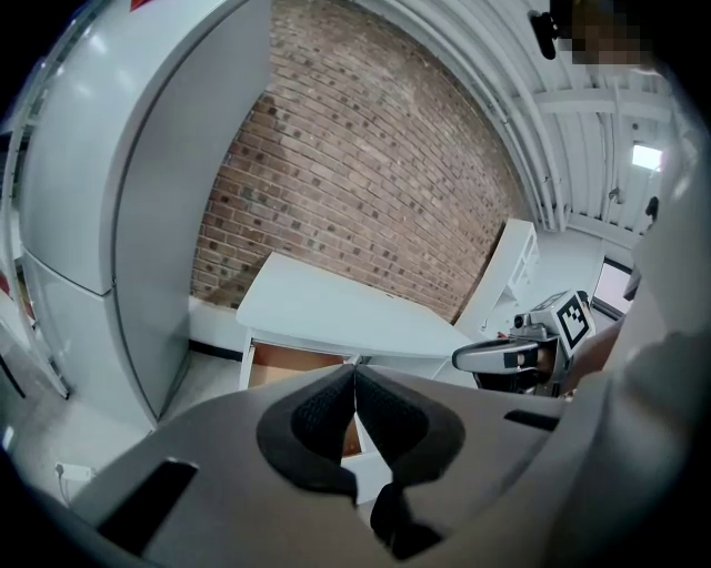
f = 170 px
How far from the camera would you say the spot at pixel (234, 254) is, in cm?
About 72.4 cm
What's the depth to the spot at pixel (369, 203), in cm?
About 86.7 cm
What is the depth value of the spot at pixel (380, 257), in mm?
About 1028 mm
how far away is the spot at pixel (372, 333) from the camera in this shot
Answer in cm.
About 49.4 cm
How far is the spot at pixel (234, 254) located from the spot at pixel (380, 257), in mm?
About 806 mm
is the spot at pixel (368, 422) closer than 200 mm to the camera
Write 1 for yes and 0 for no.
1
